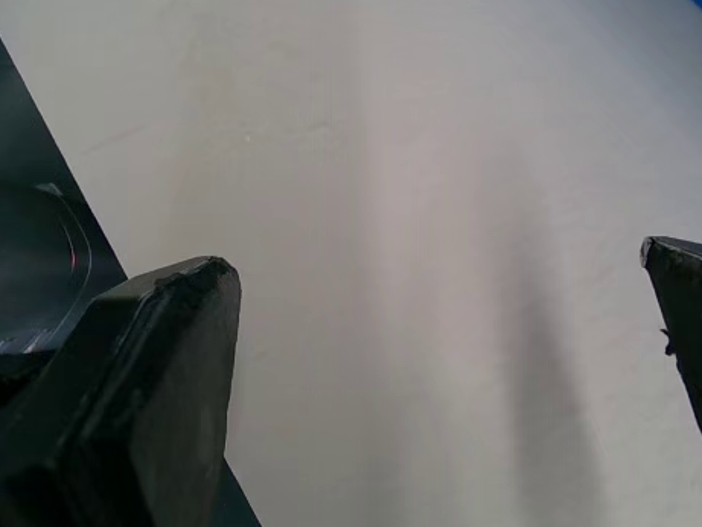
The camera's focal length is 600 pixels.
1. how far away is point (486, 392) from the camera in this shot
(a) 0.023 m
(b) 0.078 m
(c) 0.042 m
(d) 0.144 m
d
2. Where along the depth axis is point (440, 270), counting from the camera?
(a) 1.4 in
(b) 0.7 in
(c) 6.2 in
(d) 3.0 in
c
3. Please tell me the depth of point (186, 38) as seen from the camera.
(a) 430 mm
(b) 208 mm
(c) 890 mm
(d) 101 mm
b
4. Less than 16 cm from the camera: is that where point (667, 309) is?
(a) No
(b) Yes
b
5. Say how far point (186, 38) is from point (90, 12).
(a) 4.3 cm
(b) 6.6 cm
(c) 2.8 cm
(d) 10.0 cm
a
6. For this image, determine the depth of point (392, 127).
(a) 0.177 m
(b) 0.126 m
a
